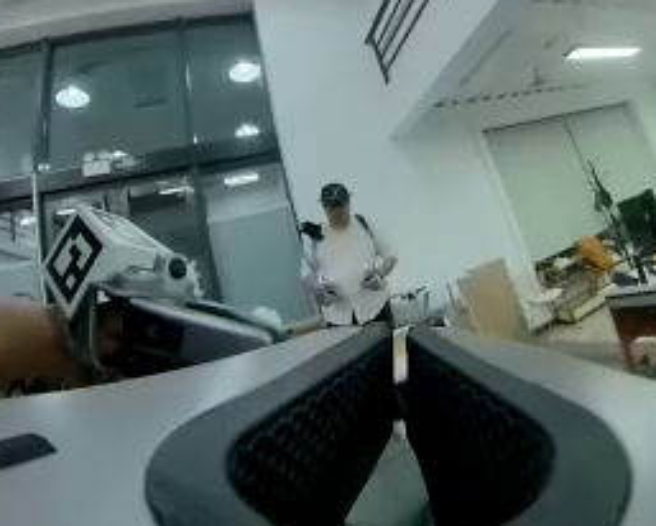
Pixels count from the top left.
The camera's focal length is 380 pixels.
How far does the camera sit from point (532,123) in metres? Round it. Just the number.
4.4
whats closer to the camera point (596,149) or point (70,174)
point (70,174)
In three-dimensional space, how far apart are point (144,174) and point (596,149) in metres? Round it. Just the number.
5.8
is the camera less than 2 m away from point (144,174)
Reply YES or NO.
NO
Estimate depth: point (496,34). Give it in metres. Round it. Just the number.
2.2
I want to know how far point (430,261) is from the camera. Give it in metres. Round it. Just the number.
3.8
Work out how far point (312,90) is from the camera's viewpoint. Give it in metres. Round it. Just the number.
3.8
